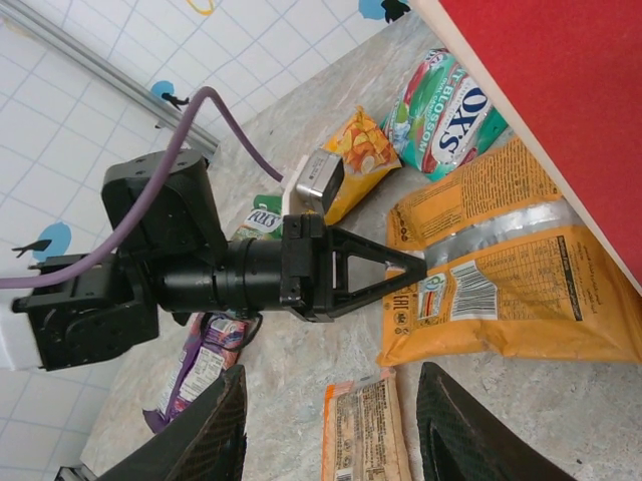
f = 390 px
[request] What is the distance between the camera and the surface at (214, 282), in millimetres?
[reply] 290 mm
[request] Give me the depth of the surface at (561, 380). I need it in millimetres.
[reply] 219 mm
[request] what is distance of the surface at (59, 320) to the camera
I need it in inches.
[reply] 10.1 in
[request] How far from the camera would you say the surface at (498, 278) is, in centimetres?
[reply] 24.7 cm
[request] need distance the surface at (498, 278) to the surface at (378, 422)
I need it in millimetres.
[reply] 128 mm
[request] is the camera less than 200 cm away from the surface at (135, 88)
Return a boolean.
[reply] True
